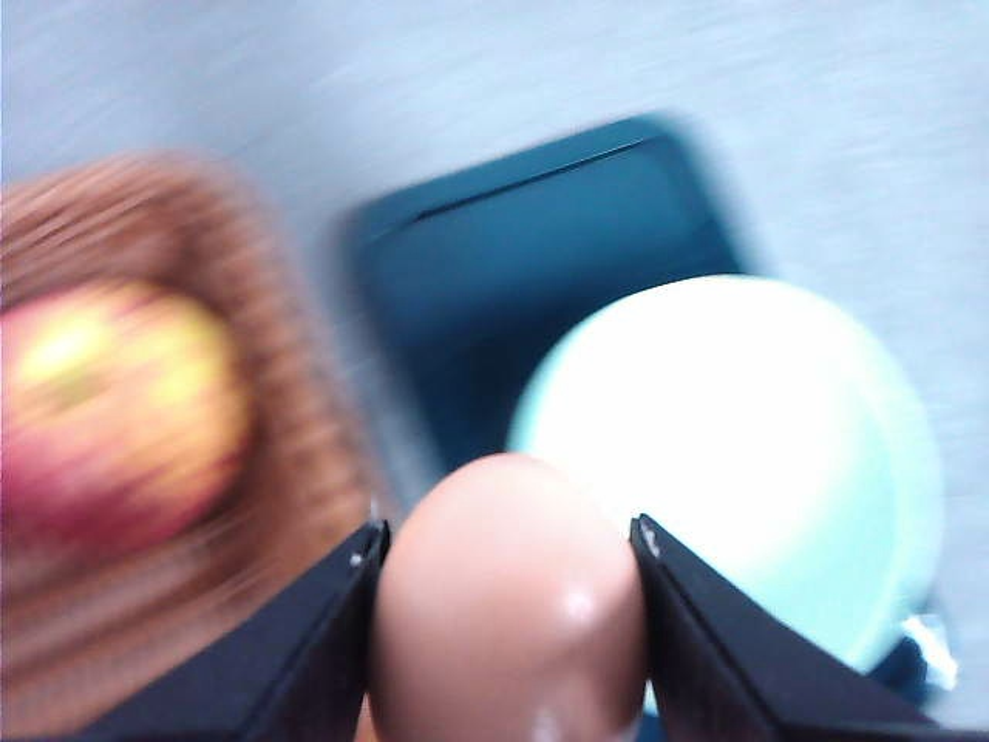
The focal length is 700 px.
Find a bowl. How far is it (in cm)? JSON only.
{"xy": [745, 467], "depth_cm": 28.1}
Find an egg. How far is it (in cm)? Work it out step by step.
Location: (509, 603)
Opposite edges: (377, 598), (642, 598)
Apparent span = 642 - 377 = 265 px
True span ~ 3.9 cm
Distance = focal length * true span / apparent span = 700 * 3.9 / 265 = 10.3 cm
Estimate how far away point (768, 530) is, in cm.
27.3
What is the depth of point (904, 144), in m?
0.352
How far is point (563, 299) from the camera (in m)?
0.294
